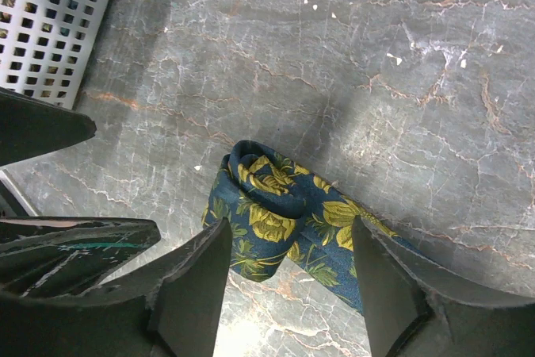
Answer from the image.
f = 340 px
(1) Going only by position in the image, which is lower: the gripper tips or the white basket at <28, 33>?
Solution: In the image, the gripper tips appear lower than the white basket at <28, 33>.
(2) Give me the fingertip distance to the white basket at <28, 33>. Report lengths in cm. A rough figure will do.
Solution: About 23 cm straight-line.
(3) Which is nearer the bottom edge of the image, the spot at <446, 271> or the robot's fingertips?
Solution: The spot at <446, 271> is closer to the bottom edge than the robot's fingertips.
